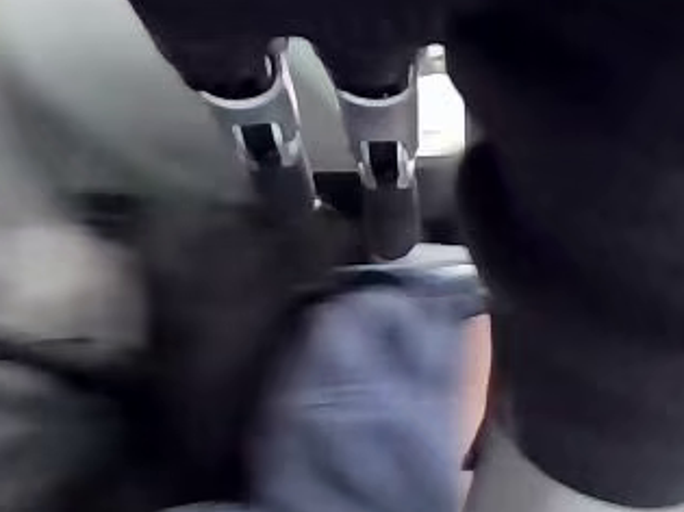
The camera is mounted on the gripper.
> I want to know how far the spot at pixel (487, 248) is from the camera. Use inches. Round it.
3 inches.
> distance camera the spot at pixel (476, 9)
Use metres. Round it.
0.06 metres.
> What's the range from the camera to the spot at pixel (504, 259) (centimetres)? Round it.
8 centimetres.
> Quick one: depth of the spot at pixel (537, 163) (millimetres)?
65 millimetres.
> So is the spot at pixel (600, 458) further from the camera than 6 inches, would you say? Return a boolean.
False
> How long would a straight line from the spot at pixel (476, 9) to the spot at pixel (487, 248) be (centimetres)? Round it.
3 centimetres.
